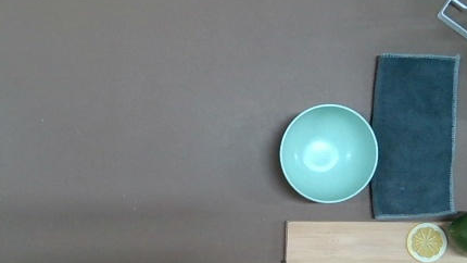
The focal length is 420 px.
width of the slice located at (x=426, y=242) (centimetres): 5.8
